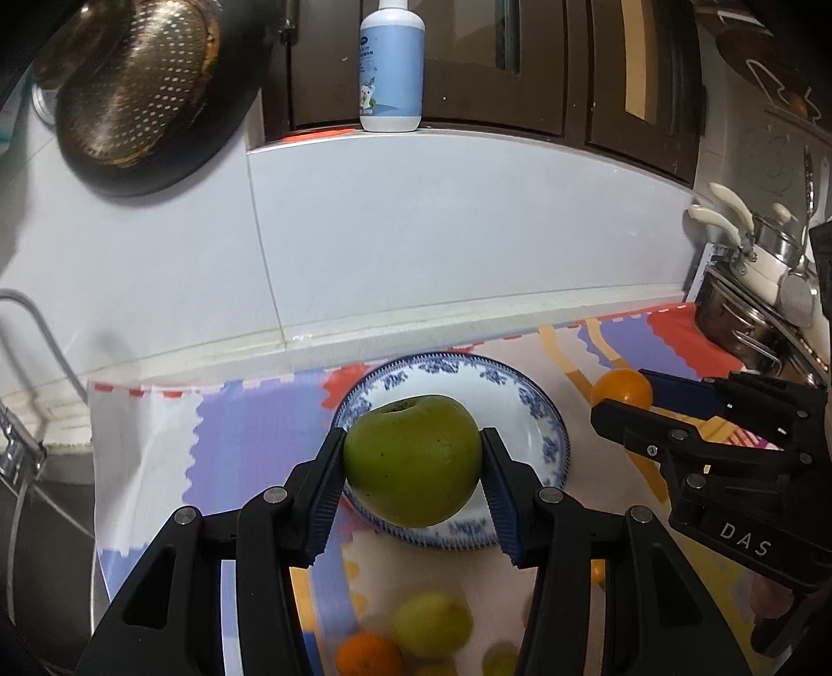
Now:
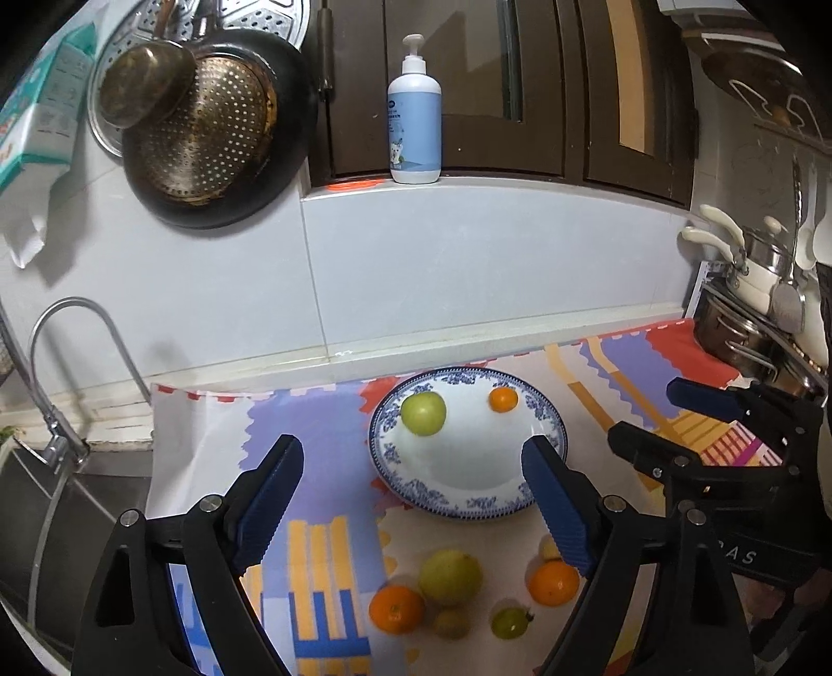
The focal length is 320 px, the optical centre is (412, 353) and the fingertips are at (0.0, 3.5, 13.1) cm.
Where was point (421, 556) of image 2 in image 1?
[396, 594]
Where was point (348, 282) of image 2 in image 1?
[305, 252]
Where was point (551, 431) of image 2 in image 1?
[549, 433]
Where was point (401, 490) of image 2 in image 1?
[368, 511]
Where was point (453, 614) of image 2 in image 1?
[436, 668]
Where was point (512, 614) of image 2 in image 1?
[507, 662]
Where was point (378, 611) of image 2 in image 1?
[348, 666]
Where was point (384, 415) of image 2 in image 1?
[348, 411]
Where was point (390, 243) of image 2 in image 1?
[356, 204]
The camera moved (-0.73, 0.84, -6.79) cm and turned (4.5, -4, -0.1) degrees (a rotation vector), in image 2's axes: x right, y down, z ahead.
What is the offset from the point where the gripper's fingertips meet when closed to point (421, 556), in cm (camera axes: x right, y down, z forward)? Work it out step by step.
Match in image 1: (396, 594)
Lens distortion: too large to triangulate
Depth by eye ≈ 23.4 cm
Right of the camera ≈ 0.8 cm
Down from the camera ≈ 17.4 cm
Offset = (right, down, depth) − fingertips = (0.8, 17.4, 23.4) − (0.0, 3.5, 13.1) = (0.8, 13.9, 10.3) cm
Between the fingers? no
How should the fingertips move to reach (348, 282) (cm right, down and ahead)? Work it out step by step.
Match in image 1: (305, 252)
Lens distortion: too large to triangulate
Depth by eye ≈ 36.1 cm
Right of the camera ≈ -7.4 cm
Down from the camera ≈ -8.3 cm
Offset = (right, down, depth) − fingertips = (-7.4, -8.3, 36.1) − (0.0, 3.5, 13.1) = (-7.4, -11.8, 23.0) cm
Between the fingers? no
